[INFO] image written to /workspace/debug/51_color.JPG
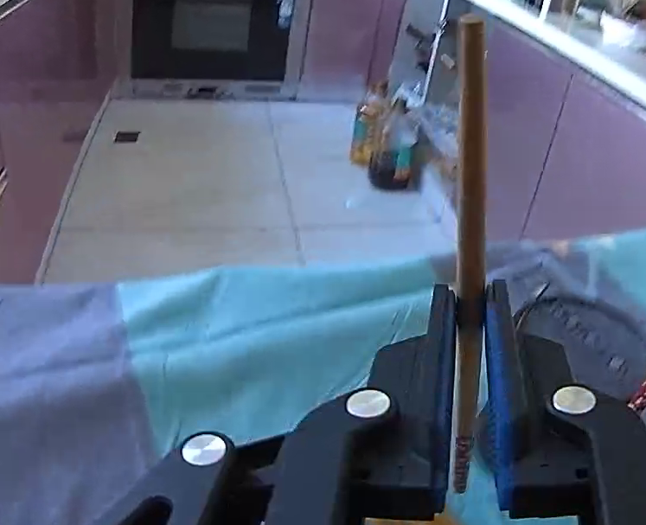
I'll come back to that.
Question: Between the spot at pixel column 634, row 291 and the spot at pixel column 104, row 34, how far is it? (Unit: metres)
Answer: About 2.289 m.

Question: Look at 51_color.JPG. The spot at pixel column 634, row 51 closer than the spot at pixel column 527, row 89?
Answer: Yep

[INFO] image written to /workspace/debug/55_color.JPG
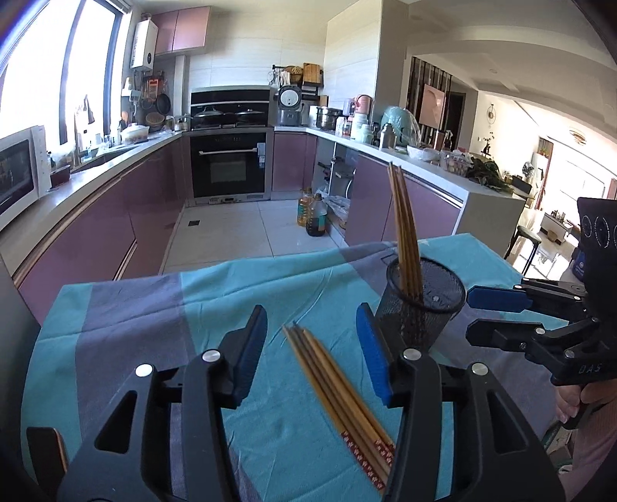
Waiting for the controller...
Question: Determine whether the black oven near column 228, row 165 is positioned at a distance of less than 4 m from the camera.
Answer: Yep

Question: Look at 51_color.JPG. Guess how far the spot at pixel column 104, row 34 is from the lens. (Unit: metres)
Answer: It's 2.060 m away.

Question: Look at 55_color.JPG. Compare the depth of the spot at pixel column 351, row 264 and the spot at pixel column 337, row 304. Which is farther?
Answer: The spot at pixel column 351, row 264 is deeper.

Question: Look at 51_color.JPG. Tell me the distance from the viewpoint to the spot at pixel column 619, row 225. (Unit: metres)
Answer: The camera is 0.922 m from the spot at pixel column 619, row 225.

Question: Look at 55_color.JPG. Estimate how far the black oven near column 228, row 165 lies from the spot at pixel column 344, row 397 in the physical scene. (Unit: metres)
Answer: About 2.350 m.

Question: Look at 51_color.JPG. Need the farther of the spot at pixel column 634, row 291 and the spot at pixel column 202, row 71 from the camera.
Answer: The spot at pixel column 202, row 71.

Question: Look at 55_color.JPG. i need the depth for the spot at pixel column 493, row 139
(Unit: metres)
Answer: Maybe 3.497 m.

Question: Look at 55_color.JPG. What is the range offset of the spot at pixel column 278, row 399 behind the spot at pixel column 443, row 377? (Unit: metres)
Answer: It's 0.121 m farther away.

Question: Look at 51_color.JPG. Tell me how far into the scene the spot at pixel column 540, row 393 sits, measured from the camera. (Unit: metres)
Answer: That's 0.088 m.

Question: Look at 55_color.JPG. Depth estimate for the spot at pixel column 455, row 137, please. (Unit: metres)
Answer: 3.562 m or so.

